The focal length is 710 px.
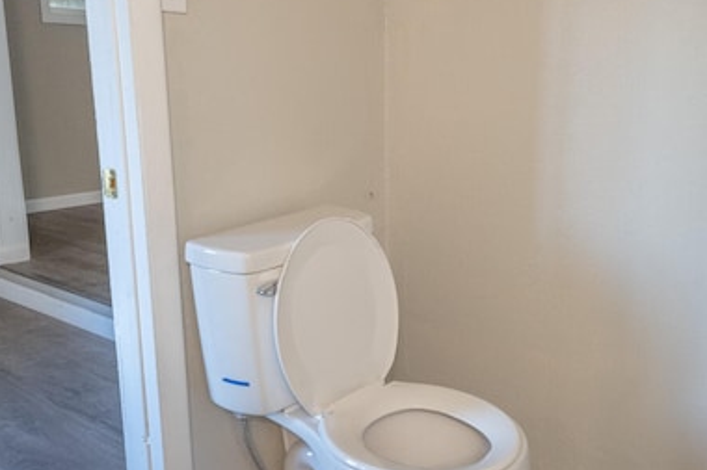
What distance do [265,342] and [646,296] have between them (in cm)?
88

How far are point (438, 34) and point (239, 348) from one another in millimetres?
947

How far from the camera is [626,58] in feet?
5.03

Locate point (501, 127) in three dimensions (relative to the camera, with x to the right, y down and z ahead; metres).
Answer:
(0.38, -0.27, 1.77)

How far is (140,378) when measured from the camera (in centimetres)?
161

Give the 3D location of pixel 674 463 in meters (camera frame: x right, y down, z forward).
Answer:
(0.77, 0.55, 1.64)

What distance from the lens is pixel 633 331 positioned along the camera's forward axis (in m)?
1.64

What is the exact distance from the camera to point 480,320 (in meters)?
1.93

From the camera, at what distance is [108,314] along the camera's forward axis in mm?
3142

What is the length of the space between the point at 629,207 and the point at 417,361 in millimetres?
813

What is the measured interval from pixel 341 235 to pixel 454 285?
0.50 meters

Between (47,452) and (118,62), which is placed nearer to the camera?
(118,62)

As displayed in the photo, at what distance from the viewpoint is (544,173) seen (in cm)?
172

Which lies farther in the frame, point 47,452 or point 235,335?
point 47,452

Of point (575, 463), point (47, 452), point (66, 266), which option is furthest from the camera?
point (66, 266)

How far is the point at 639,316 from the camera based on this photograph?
1628mm

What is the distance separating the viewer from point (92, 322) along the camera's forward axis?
10.6ft

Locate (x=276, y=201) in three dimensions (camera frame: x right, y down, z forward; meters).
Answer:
(-0.18, -0.08, 1.76)

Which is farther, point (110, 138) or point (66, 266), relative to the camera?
point (66, 266)

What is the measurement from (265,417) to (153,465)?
0.26 metres

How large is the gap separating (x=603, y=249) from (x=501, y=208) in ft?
0.96

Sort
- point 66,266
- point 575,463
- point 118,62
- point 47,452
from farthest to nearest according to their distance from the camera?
point 66,266 → point 47,452 → point 575,463 → point 118,62

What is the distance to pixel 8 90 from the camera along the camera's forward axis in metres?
3.63
